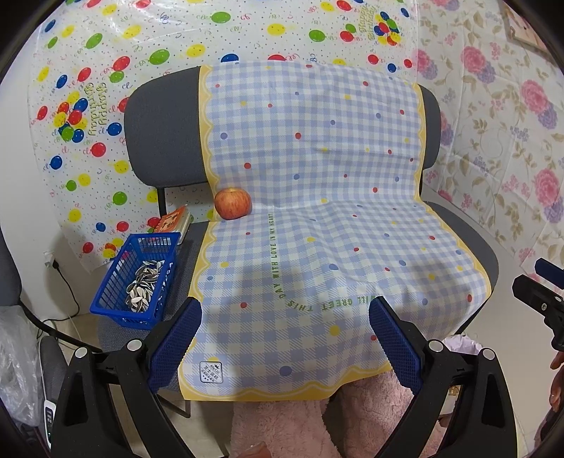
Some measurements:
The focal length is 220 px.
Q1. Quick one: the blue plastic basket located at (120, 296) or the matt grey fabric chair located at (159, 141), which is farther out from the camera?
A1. the matt grey fabric chair

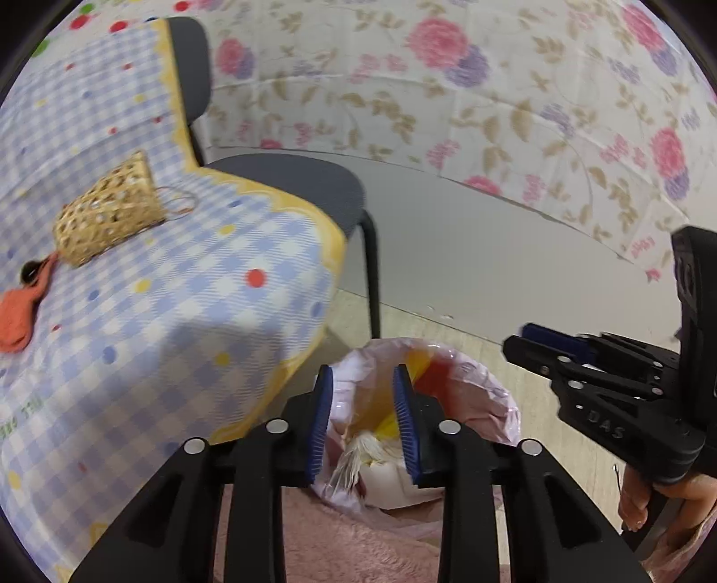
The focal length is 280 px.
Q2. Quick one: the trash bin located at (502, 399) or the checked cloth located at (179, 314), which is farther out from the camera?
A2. the trash bin

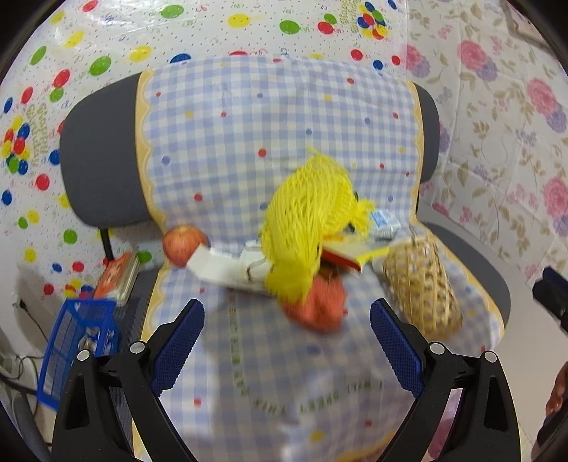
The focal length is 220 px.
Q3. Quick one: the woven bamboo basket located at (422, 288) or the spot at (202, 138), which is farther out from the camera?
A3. the spot at (202, 138)

